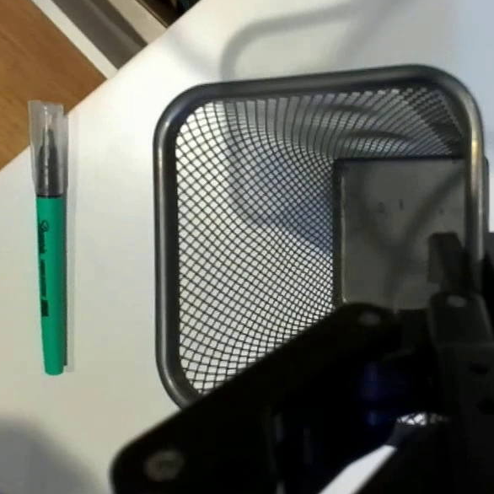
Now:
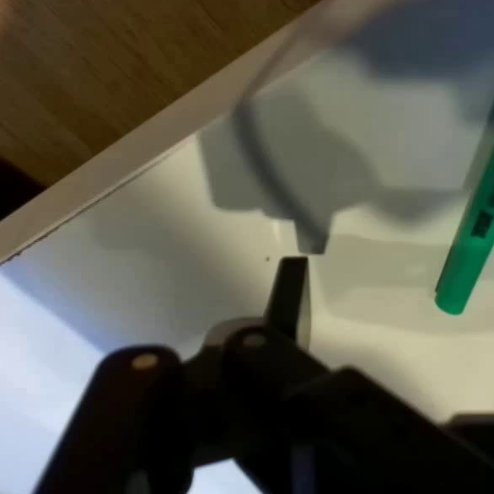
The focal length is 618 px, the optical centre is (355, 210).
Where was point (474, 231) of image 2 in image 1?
[42, 312]
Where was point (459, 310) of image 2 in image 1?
[58, 370]
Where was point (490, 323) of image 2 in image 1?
[97, 385]
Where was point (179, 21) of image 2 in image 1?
hidden
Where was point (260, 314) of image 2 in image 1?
out of view
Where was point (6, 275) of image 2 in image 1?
out of view
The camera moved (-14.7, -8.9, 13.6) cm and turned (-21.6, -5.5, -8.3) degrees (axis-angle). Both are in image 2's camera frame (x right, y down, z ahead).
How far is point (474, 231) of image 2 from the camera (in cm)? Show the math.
Match in image 1: (42, 312)
Lens distortion: small
With the camera's turn undone = (42, 312) rotated by (21.6, 5.5, 8.3) degrees = (113, 36)
Parallax in x = 113 - 474 = -361 px
Pixels from centre = 113 - 355 = -242 px
Depth = (focal length · move right - pixels from centre · move ahead) / parallax = (618 · (-14.7) - (-242) · 13.6) / (-361) = (-9084.6 - (-3291.2)) / (-361) = -5793.4 / (-361) = 16.0 cm
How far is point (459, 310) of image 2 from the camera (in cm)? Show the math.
Match in image 1: (58, 370)
Lens distortion: small
With the camera's turn undone = (58, 370) rotated by (21.6, 5.5, 8.3) degrees = (129, 94)
Parallax in x = 129 - 459 = -330 px
Pixels from centre = 129 - 355 = -226 px
Depth = (focal length · move right - pixels from centre · move ahead) / parallax = (618 · (-14.7) - (-226) · 13.6) / (-330) = (-9084.6 - (-3073.6)) / (-330) = -6011 / (-330) = 18.2 cm
